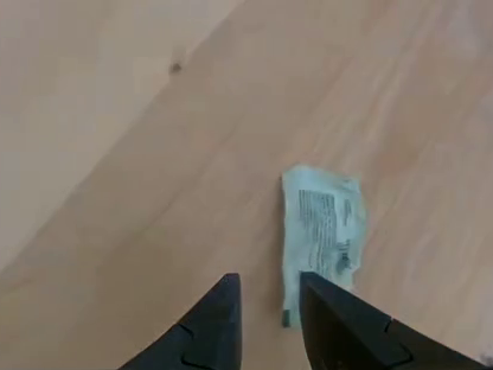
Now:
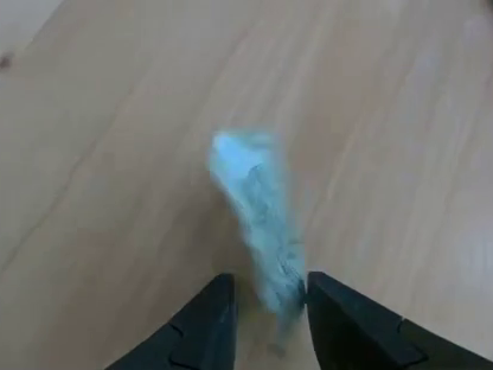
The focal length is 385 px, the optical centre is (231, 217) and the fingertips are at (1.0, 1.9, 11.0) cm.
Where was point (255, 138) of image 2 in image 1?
[331, 171]
